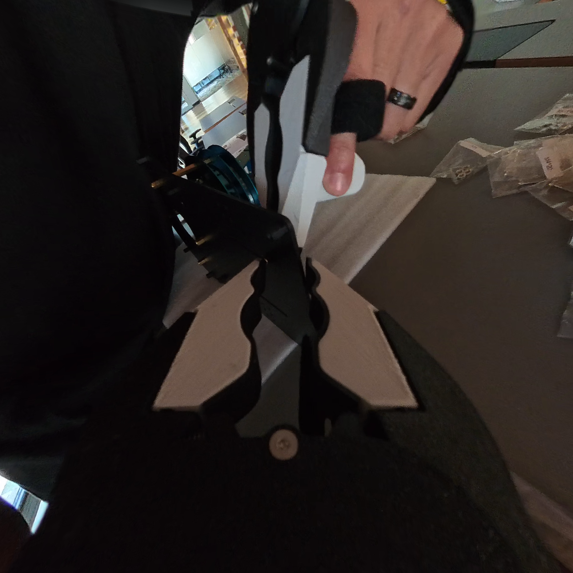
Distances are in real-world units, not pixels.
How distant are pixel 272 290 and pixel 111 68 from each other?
232 millimetres

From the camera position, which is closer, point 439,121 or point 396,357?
point 396,357

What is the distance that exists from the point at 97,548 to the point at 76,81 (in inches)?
11.26

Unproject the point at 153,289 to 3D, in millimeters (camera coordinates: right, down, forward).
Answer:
(-163, 3, 306)

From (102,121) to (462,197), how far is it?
33.2 cm

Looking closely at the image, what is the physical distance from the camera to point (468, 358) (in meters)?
0.155

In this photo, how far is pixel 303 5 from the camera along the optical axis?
0.109 meters

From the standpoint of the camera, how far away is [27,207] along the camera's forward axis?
7.47 inches

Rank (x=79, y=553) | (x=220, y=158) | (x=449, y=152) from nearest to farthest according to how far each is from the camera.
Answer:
(x=79, y=553) < (x=220, y=158) < (x=449, y=152)

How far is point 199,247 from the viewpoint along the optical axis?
0.936ft

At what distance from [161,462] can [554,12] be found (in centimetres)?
68.5

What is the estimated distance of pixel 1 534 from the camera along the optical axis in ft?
0.600

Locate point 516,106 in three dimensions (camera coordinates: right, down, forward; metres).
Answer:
(0.258, -0.201, 0.276)

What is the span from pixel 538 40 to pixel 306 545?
58.9 cm

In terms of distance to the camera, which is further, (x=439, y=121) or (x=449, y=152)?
(x=439, y=121)

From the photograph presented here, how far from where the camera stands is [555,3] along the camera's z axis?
0.381 metres

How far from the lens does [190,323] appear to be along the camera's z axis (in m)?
0.088

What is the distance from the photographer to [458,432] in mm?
57

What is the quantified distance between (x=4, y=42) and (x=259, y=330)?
268 millimetres

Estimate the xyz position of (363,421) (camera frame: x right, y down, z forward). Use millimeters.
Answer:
(20, 35, 64)

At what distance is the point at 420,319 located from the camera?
18.3 cm

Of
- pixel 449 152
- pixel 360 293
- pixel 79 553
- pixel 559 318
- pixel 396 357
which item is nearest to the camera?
pixel 79 553

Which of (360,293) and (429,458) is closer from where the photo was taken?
(429,458)
